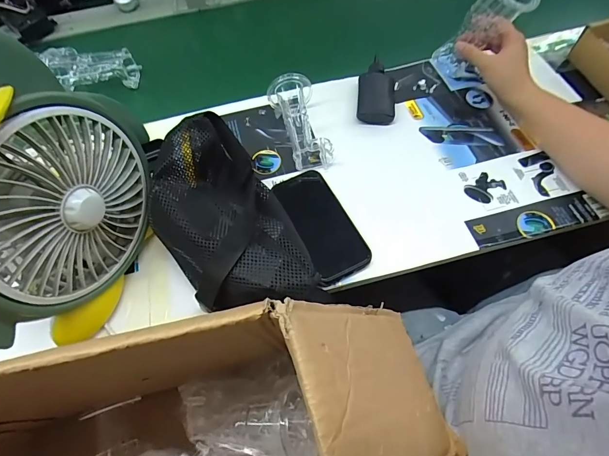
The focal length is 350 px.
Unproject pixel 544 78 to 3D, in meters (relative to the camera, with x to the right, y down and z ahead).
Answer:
(0.368, -0.231, 0.550)

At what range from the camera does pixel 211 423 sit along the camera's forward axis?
391 mm

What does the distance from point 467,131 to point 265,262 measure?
36.3 cm

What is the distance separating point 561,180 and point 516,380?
13.15 inches

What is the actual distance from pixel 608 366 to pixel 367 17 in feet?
2.884

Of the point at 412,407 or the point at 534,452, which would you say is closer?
the point at 534,452

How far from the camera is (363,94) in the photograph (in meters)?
0.552

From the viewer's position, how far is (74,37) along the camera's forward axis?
71.5 cm

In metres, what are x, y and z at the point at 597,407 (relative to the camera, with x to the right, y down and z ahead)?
(0.154, 0.094, 0.197)

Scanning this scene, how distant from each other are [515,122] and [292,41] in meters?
0.648

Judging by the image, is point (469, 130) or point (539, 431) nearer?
point (539, 431)

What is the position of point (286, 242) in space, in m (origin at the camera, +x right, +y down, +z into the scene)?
(-0.020, 0.015, 0.381)

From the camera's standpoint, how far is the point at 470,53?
51.0cm

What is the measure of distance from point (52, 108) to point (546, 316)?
446 millimetres

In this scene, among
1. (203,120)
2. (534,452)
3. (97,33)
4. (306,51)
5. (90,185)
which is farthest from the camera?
(306,51)

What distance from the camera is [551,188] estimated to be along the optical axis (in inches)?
18.45

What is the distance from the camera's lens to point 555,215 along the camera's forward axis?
1.489 feet

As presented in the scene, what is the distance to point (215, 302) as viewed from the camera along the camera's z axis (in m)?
0.367

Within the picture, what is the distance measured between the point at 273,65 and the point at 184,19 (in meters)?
0.322

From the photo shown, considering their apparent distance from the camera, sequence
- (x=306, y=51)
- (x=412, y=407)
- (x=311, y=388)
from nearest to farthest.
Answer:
(x=311, y=388) → (x=412, y=407) → (x=306, y=51)

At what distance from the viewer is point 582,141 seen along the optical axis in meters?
0.461

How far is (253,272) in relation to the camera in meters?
0.350

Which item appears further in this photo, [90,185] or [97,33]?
[97,33]
